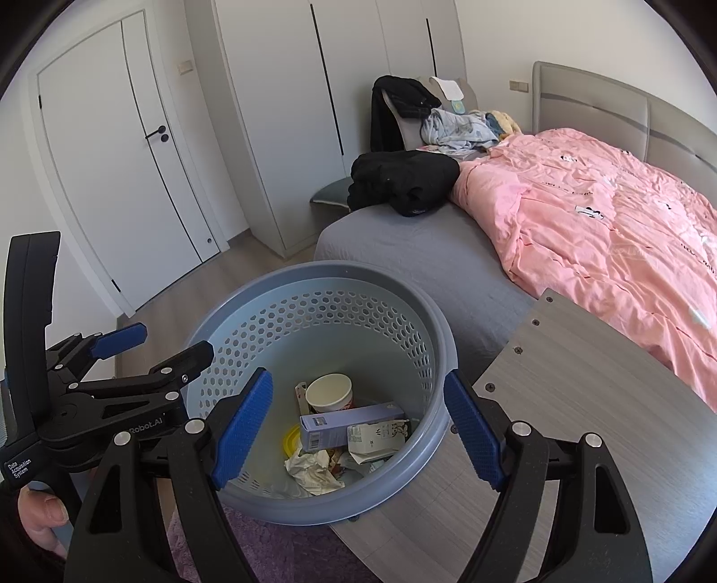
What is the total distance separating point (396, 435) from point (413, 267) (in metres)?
0.33

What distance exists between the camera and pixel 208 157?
4.549 ft

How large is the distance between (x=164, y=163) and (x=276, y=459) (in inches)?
68.30

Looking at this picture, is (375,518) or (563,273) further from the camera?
(563,273)

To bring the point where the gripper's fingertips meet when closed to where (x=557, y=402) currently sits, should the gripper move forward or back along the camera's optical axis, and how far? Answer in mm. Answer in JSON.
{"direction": "forward", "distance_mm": 41}

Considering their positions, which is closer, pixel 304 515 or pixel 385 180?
pixel 304 515

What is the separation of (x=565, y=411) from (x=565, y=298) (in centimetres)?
13.7

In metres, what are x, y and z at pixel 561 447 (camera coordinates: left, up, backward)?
(-0.065, -0.047, -0.061)

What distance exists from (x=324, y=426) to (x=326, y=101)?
4.893ft

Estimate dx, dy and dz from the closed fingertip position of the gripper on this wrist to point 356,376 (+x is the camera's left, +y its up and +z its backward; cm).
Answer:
(0.5, -7.6, -26.8)

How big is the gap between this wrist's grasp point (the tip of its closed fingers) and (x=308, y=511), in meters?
0.09

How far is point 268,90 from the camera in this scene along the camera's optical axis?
0.96 meters

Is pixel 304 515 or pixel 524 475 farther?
pixel 304 515

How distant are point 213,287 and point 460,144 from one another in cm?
160.7

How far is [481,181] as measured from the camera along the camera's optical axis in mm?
576

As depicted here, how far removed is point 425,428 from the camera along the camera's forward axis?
0.16m

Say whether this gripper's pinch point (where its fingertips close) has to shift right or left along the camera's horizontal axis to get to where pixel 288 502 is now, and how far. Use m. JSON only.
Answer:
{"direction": "left", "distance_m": 0.043}

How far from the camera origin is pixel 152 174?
1189mm

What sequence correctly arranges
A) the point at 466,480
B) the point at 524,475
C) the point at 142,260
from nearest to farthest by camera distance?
the point at 524,475 → the point at 466,480 → the point at 142,260

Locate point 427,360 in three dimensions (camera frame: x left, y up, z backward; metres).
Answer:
(-0.064, -0.056, -0.246)

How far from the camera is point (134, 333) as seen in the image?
184 mm

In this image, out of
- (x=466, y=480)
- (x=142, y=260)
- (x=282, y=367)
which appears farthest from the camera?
(x=142, y=260)

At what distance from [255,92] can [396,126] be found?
0.77 metres

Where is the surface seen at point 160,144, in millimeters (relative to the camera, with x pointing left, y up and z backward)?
(1190, 936, -1127)

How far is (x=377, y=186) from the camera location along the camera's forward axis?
702mm

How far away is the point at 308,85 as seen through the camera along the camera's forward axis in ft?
3.50

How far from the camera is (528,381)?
0.629 ft
